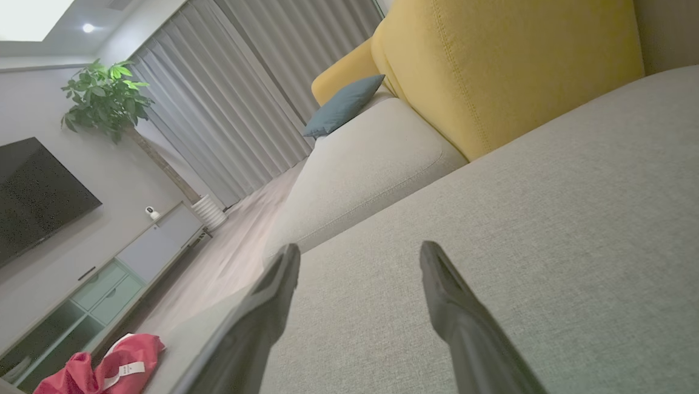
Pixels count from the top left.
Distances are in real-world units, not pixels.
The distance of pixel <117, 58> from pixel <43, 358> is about 3.35 metres.
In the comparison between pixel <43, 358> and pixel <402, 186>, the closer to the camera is pixel <402, 186>.
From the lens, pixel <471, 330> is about 0.07 metres away.
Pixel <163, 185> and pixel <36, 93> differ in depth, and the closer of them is pixel <36, 93>.
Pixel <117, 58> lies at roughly 3.60 metres from the camera.
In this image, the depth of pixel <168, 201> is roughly 3.43 metres.
